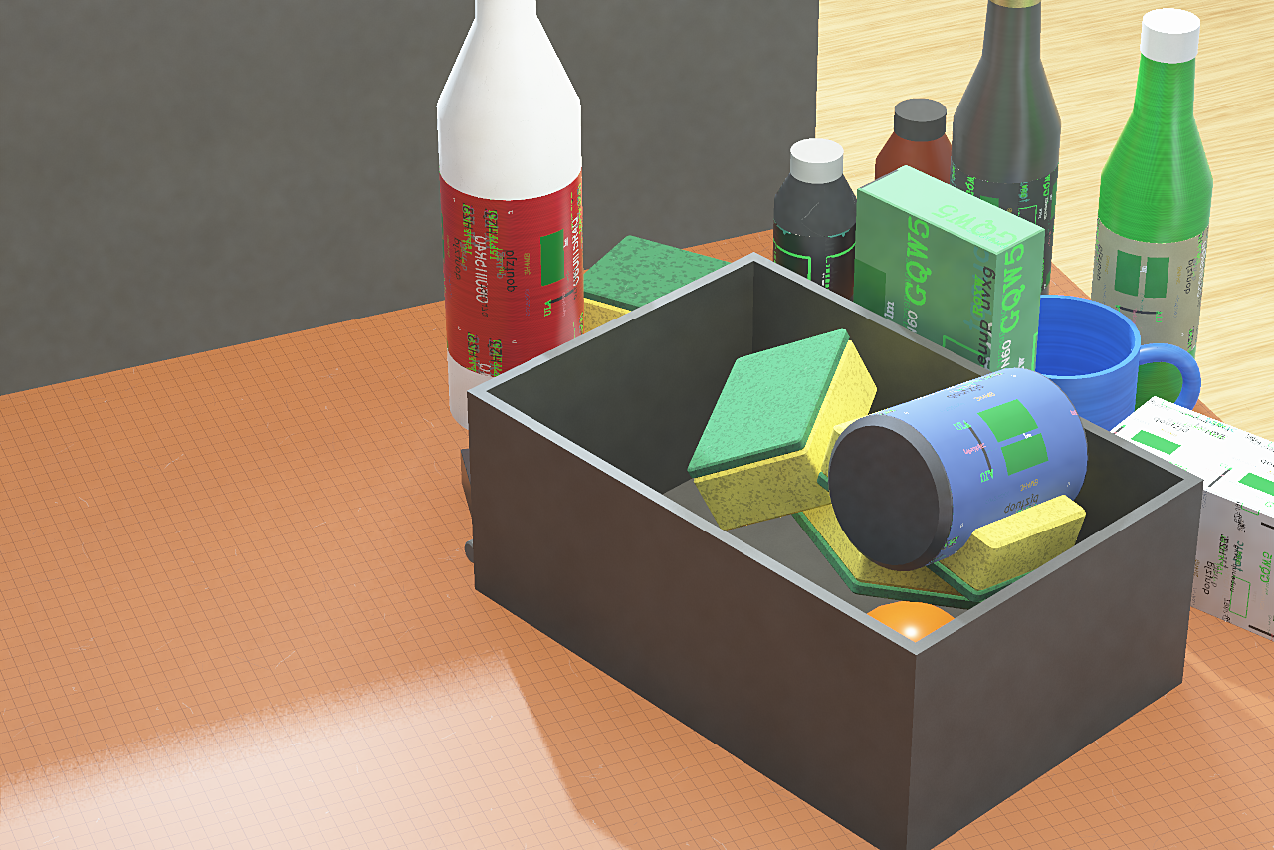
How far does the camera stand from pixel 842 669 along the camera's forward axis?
4.794ft

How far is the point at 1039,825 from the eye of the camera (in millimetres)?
1507

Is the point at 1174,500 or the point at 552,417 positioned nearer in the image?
the point at 1174,500

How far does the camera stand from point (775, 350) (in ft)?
5.373

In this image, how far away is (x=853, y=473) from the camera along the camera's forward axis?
149.9 cm

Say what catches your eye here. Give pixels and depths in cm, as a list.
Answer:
- can [954,466]: 147.0 cm

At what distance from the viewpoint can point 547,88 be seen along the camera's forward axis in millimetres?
1689

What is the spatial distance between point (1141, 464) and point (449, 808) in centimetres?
36.7

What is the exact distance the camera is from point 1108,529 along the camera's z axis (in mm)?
1499

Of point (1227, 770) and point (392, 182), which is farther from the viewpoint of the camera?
point (392, 182)

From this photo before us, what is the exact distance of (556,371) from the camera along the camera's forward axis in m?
1.634

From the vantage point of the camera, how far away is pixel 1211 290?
319.9 centimetres

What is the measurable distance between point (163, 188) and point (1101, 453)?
75.3 centimetres

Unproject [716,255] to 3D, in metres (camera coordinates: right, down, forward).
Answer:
(0.048, -0.102, 1.956)

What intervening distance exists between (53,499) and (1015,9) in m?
0.579

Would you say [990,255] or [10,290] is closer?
[990,255]

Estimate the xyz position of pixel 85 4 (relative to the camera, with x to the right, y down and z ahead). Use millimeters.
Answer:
(-339, -258, 1995)

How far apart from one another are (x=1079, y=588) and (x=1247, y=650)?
16.7cm
